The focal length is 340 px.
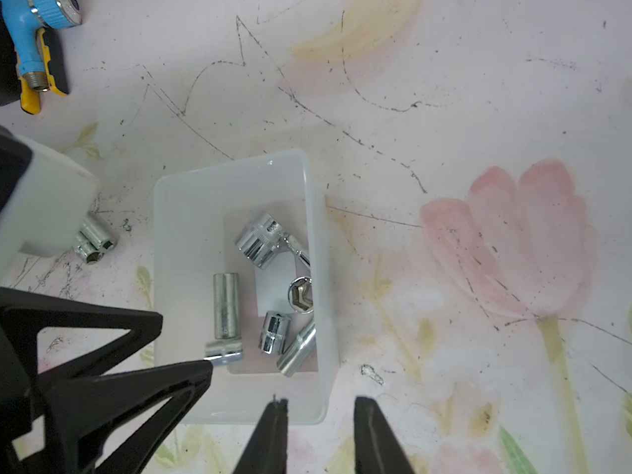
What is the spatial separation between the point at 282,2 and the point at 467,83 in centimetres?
18.0

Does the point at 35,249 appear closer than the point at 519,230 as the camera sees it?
Yes

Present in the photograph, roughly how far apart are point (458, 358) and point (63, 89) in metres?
0.451

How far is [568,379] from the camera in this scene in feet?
0.701

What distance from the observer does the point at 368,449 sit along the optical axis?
0.076m

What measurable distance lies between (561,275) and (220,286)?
24.1 centimetres

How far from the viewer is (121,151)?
1.089ft

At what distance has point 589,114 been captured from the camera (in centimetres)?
22.6

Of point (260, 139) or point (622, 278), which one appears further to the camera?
point (260, 139)

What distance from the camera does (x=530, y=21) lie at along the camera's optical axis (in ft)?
0.797

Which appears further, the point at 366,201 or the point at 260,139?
the point at 260,139

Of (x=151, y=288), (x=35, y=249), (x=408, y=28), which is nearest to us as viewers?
(x=35, y=249)

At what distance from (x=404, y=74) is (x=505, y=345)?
20.0 cm

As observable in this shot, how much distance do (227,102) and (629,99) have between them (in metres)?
0.305

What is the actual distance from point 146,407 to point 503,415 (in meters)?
0.212

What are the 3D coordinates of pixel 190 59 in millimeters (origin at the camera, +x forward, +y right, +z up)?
(322, -122, 162)

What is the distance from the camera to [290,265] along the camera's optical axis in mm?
269

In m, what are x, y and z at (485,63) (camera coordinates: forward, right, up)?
(0.248, 0.128, 0.122)

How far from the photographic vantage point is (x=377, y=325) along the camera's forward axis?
248 millimetres

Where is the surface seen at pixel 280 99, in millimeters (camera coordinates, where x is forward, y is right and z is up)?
(291, -31, 113)

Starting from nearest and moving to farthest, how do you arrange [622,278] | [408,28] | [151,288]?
[622,278] → [408,28] → [151,288]

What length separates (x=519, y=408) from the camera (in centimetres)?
21.9

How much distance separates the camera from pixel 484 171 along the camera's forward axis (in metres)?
0.240
